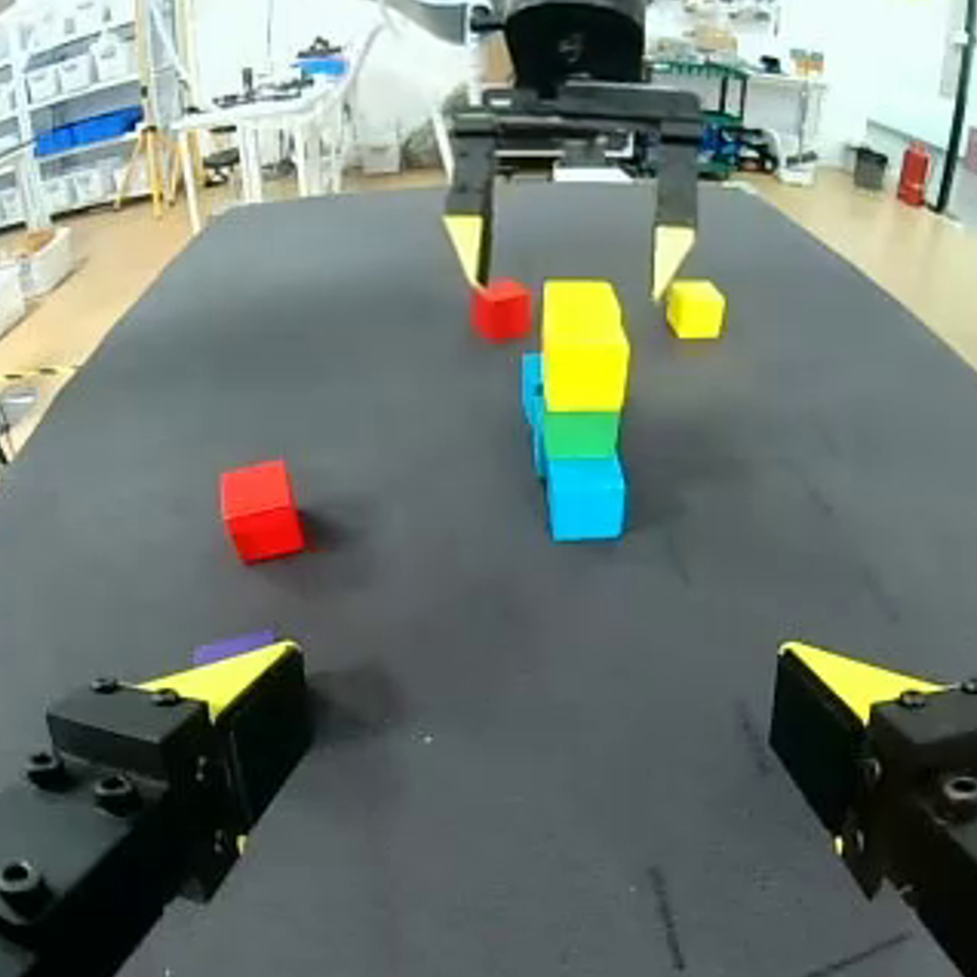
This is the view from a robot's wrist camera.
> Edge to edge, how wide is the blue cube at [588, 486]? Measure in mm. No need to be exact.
32
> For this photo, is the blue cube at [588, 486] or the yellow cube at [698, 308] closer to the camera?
blue cube
